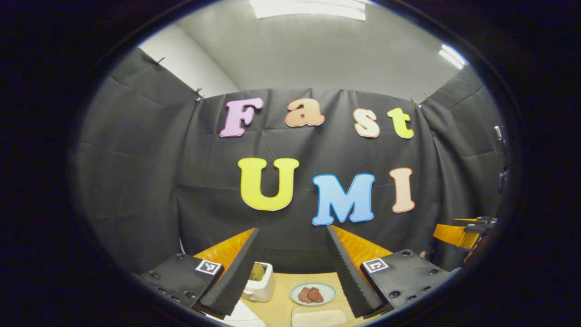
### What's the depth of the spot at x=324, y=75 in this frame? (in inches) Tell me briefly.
Roughly 79.9 inches from the viewpoint.

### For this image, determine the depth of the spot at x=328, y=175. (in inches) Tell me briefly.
I'd estimate 30.7 inches.

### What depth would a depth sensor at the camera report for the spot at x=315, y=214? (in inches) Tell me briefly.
Roughly 29.2 inches.

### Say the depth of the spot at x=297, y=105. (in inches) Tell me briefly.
36.4 inches from the camera.

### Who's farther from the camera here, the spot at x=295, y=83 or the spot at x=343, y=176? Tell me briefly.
My answer is the spot at x=295, y=83.

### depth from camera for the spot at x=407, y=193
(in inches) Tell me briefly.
Roughly 26.5 inches.

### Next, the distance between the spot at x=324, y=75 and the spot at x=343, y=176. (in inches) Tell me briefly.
roughly 89.2 inches

